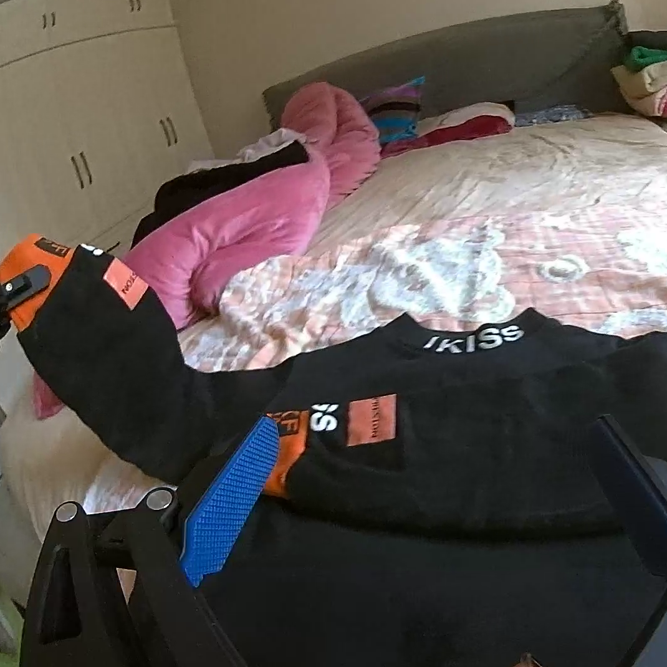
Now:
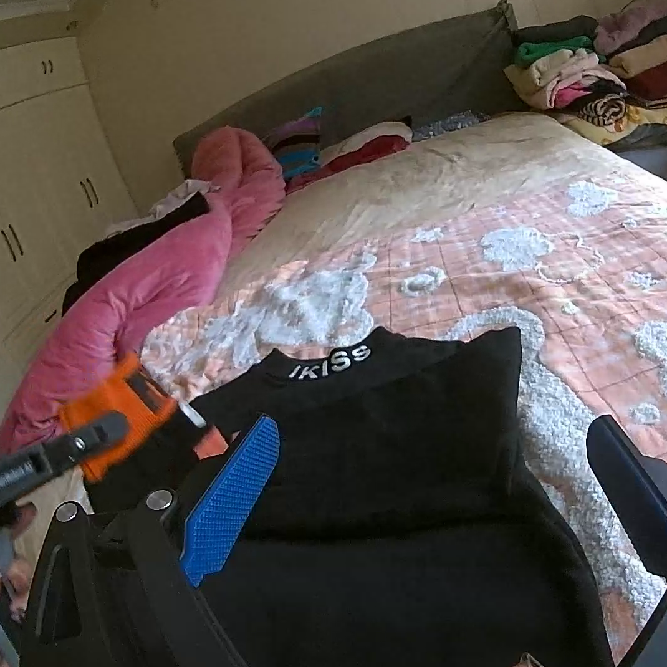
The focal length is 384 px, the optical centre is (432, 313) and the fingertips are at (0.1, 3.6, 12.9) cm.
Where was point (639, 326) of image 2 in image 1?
out of view
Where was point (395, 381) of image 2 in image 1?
[557, 369]
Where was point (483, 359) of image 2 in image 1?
[654, 361]
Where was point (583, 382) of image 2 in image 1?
out of view
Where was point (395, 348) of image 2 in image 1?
[550, 333]
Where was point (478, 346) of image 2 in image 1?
[648, 346]
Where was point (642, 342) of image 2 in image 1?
out of view
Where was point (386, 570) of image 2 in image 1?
[558, 578]
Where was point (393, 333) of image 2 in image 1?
[547, 317]
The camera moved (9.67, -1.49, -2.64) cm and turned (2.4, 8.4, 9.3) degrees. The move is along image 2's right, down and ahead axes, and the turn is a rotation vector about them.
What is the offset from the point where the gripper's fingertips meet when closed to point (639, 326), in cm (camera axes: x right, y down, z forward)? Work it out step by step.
Same point in image 1: out of view, so can't triangulate
Depth: about 30.3 cm
Right of the camera: about 18.2 cm
Down from the camera: about 1.2 cm
From the fingertips = (right, down, depth) - fingertips = (18.2, 1.2, 30.3) - (0.1, 3.6, 12.9) = (18.1, -2.4, 17.4) cm
Would closing now pinch that exact spot? no
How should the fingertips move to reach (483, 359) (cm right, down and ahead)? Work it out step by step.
Same point in image 1: (654, 361)
Lens distortion: too large to triangulate
Depth: about 31.1 cm
Right of the camera = (x - centre x) * depth / focal length = (483 - 432) * 31.1 / 384 = 4.1 cm
Down from the camera = (y - centre y) * depth / focal length = (359 - 313) * 31.1 / 384 = 3.7 cm
From the fingertips = (right, down, depth) - fingertips = (4.1, 3.7, 31.1) - (0.1, 3.6, 12.9) = (4.0, 0.1, 18.2) cm
Would closing now pinch that exact spot? no
